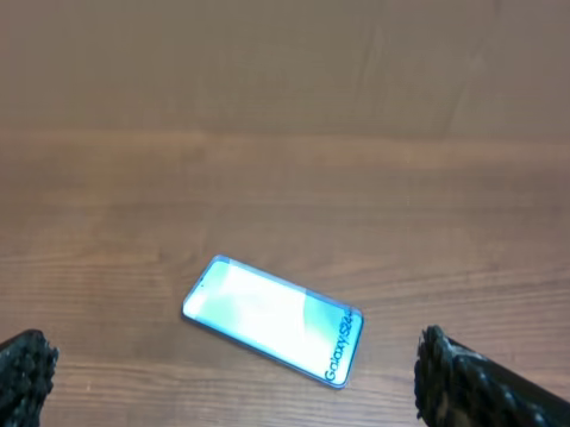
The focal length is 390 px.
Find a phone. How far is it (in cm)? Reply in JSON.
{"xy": [281, 319], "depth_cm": 35.1}
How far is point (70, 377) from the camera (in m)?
0.323
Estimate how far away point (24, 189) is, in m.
0.499
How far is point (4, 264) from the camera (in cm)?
40.9
